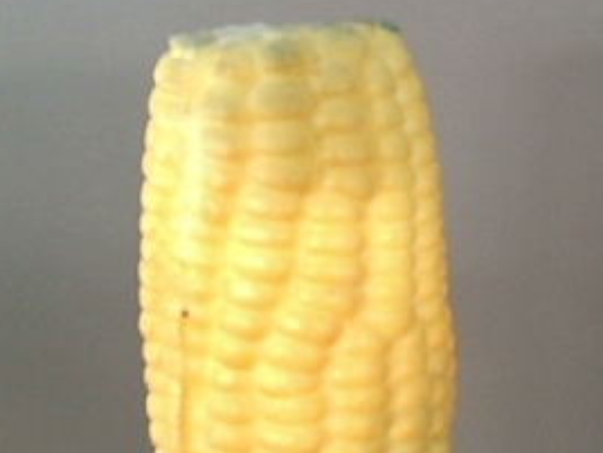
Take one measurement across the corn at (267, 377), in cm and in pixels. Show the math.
Physical size ≈ 4.4 cm
Edges: (147, 382), (453, 370)
Size in pixels = √((453 − 147)² + (382 − 370)²) = 306 px
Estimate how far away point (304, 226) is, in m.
0.111
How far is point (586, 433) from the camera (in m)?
0.328
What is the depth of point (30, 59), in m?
0.328
